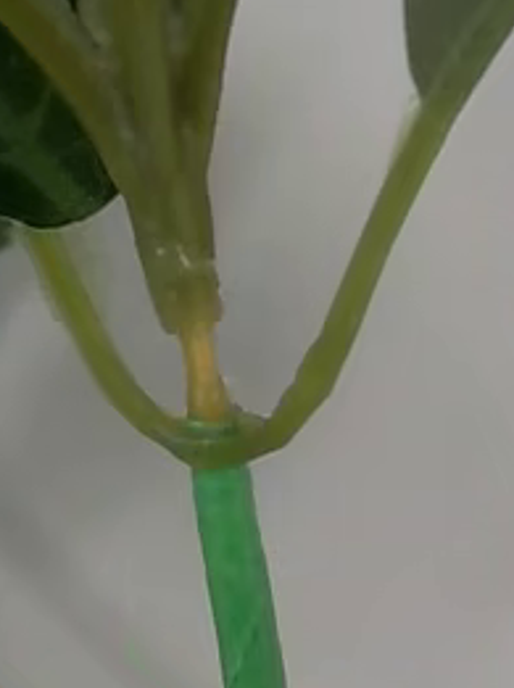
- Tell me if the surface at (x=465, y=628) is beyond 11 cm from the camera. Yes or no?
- yes
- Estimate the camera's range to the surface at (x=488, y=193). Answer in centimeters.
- 18.9 cm
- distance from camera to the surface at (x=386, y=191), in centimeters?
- 19.2 cm
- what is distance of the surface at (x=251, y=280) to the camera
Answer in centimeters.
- 20.1 cm
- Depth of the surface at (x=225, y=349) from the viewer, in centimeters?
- 20.5 cm
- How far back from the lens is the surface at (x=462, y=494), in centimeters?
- 20.3 cm
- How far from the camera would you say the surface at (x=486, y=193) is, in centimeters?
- 18.9 cm
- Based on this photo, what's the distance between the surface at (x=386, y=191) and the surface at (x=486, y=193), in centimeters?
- 1.8 cm
